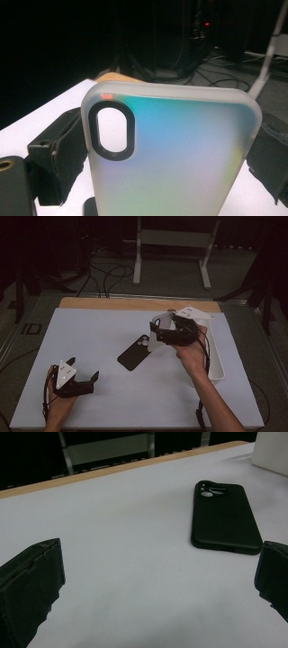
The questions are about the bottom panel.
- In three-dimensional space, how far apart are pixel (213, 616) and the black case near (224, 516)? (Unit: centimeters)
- 13.8 cm
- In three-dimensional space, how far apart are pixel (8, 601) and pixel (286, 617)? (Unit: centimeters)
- 9.8 cm
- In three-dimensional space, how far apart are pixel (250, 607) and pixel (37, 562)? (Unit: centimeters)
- 16.8 cm
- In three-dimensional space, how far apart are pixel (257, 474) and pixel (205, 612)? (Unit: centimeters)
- 33.1 cm
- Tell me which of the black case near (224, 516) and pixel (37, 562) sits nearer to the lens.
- pixel (37, 562)
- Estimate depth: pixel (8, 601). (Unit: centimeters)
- 5.4 cm
